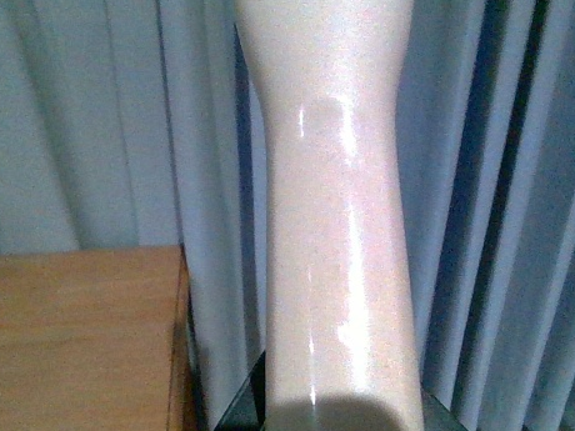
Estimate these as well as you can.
Operator: Quick one: depth of the point near 334,198?
Robot: 7.8 centimetres
Operator: Is the distance from the camera to the spot at 276,405 greater than the distance to the spot at 251,262? Write 1 for yes and 0 for no.
Robot: 0
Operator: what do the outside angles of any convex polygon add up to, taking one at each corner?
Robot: they always add up to 360 degrees.
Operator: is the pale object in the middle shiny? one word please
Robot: yes
Operator: Say how far the point near 334,198 is from the spot at 353,163.
Robot: 0.7 centimetres
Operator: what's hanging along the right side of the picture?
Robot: a blue-grey curtain
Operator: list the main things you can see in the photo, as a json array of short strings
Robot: ["glossy pale pinkish-white object", "blue-grey curtain", "brown wooden surface", "dark gripper parts"]
